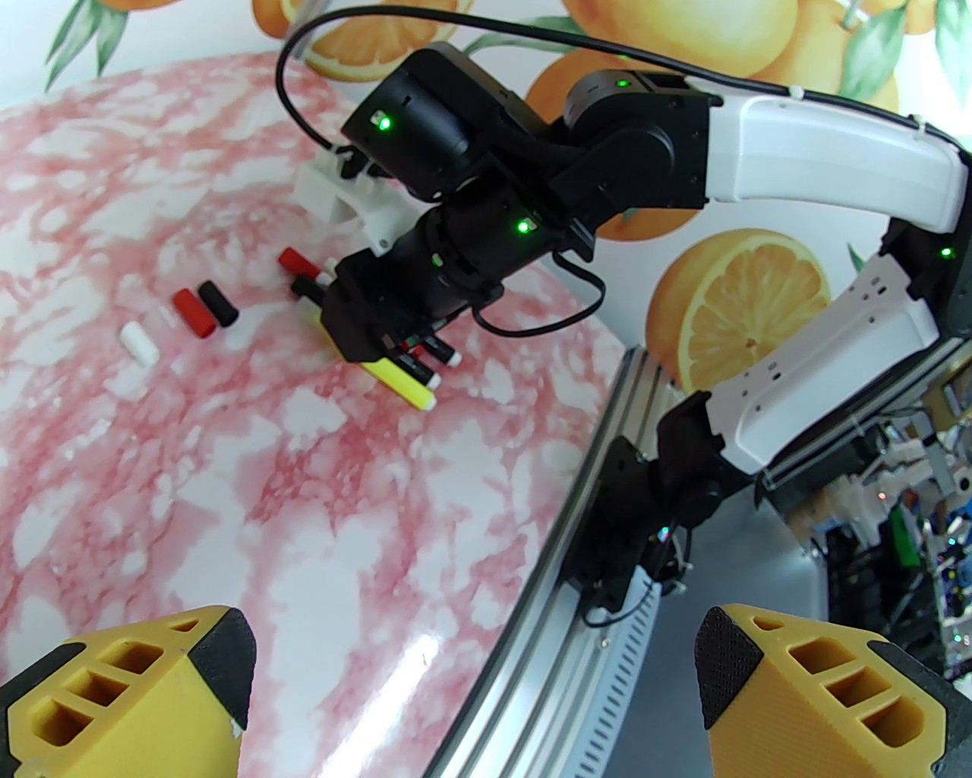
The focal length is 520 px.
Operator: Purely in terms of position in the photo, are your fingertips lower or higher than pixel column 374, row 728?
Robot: higher
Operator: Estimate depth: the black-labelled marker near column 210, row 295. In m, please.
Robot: 0.329 m
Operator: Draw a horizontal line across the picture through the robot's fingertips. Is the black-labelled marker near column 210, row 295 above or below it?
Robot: above
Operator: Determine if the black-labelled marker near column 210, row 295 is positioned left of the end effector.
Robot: yes
